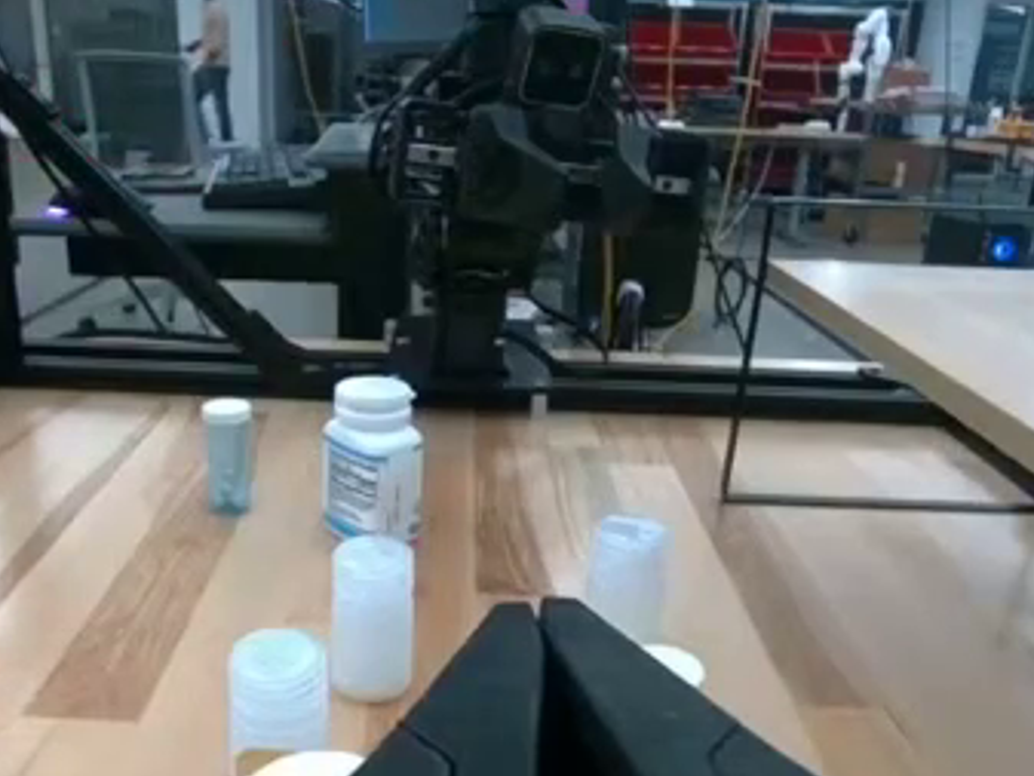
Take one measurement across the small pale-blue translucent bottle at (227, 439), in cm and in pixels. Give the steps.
Actual span: about 6.7 cm
Endpoints: (226, 399), (231, 513)
Apparent span = sqrt((231 - 226)^2 + (513 - 399)^2) = 114 px
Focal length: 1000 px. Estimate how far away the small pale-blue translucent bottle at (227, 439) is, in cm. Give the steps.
Distance = focal length * actual span / apparent span = 1000 * 6.7 / 114 = 58.8 cm
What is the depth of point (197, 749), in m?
0.370
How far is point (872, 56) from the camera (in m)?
3.429
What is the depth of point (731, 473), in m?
0.613
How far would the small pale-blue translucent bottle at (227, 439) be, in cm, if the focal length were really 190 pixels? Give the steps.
Distance = focal length * actual span / apparent span = 190 * 6.7 / 114 = 11.2 cm
